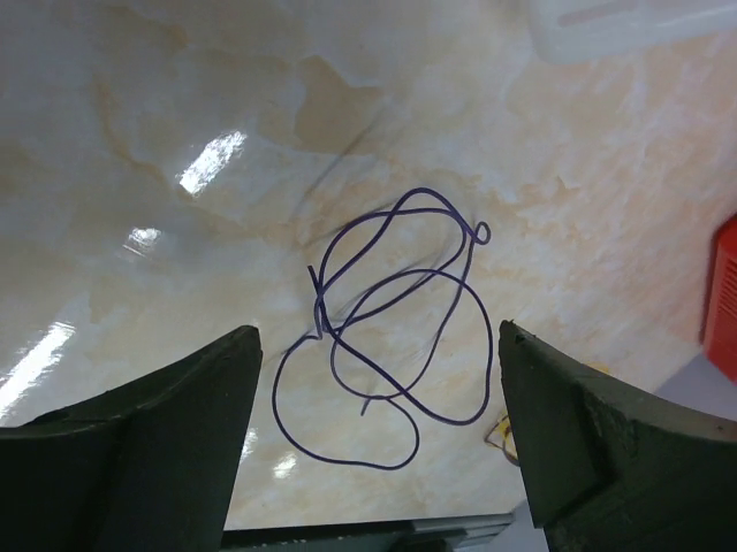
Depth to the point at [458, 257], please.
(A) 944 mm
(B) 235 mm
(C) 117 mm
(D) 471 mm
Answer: B
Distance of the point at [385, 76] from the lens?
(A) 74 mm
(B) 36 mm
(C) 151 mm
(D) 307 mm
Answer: C
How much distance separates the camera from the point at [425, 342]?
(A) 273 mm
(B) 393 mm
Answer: A
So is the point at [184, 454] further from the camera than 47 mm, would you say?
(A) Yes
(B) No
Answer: A
